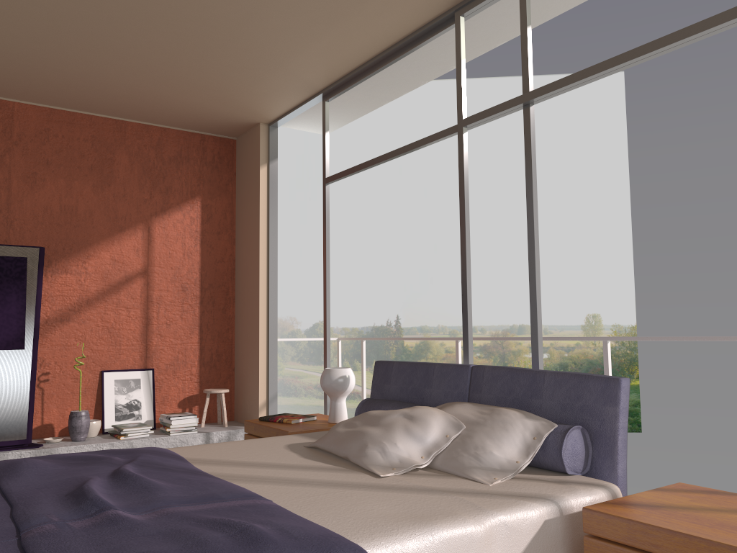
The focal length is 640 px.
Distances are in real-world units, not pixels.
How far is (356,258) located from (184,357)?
17071 mm

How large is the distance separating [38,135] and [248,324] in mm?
2492

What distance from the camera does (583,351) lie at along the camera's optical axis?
2209cm

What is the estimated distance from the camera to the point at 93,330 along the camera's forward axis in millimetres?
5696

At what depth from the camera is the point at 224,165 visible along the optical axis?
653cm

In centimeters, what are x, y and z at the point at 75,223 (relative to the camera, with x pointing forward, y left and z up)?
(568, 261, 47)

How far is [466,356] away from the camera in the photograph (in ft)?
12.5

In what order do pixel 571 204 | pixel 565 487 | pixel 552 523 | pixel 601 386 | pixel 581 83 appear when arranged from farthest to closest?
pixel 571 204
pixel 581 83
pixel 601 386
pixel 565 487
pixel 552 523

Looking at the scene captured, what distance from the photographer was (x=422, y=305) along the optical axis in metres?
22.7

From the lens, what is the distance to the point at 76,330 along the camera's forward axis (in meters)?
5.62

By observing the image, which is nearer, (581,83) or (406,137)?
(581,83)

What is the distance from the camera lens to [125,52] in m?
4.60

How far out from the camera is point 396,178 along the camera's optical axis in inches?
914

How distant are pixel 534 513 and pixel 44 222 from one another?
16.4 ft

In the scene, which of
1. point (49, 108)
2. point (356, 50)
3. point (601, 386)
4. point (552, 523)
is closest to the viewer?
point (552, 523)

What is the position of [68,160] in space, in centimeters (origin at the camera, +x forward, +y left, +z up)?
(569, 268, 103)

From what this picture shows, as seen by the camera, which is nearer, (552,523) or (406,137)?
(552,523)

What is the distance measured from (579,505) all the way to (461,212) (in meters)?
2.09

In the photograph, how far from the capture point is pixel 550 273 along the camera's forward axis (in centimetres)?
2243

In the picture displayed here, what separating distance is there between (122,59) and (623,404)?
164 inches

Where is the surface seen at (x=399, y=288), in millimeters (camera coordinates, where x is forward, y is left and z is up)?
(22860, -1121, -425)

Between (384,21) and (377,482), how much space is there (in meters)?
3.04

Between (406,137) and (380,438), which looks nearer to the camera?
(380,438)
